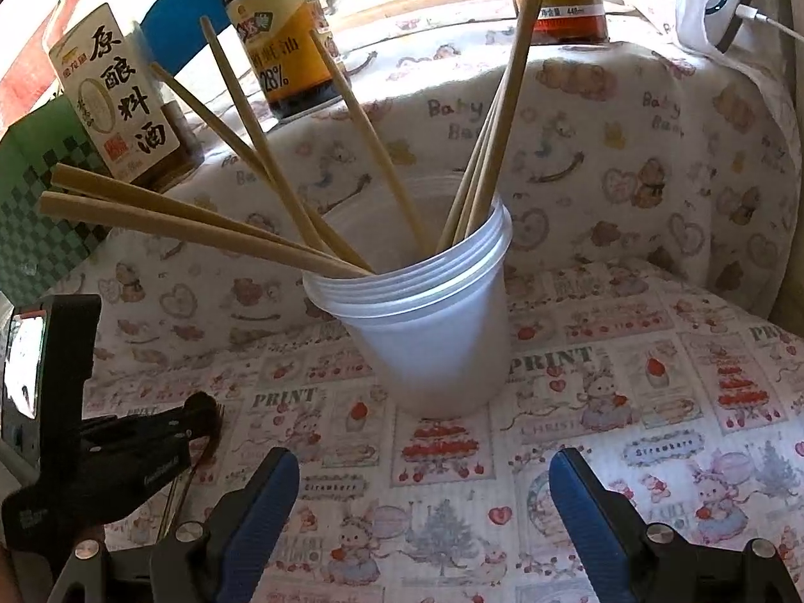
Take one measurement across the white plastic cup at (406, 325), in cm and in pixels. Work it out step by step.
Physical size ~ 9.9 cm
Edges: (405, 410), (408, 226)
Apparent size = sqrt((408 - 405)**2 + (410 - 226)**2) = 184 px
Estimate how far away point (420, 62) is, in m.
0.235
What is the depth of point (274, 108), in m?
0.216
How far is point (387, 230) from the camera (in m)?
0.205
